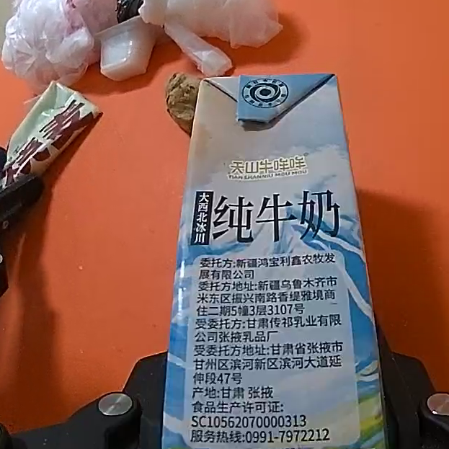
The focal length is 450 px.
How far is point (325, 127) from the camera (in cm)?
10.8
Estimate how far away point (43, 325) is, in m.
0.189
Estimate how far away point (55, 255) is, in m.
0.205
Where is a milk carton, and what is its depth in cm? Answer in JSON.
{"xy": [273, 292], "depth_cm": 8.5}
